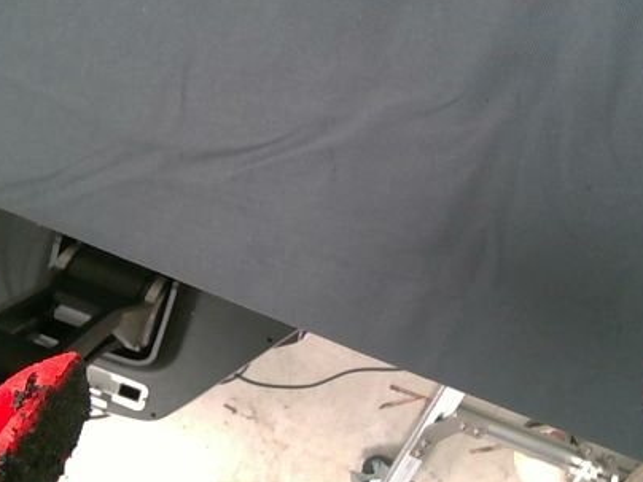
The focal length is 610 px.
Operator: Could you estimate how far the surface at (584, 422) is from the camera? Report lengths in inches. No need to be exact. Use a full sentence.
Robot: The surface at (584, 422) has a depth from the camera of 13 in.
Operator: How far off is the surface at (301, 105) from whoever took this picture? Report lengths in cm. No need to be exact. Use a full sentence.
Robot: The camera sees the surface at (301, 105) at a depth of 28 cm.
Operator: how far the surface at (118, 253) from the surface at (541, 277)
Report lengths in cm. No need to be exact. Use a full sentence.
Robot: The segment joining the surface at (118, 253) and the surface at (541, 277) has a length of 21 cm.
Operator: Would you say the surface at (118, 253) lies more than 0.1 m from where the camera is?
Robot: Yes.
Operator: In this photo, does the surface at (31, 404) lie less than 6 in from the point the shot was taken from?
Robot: Yes.
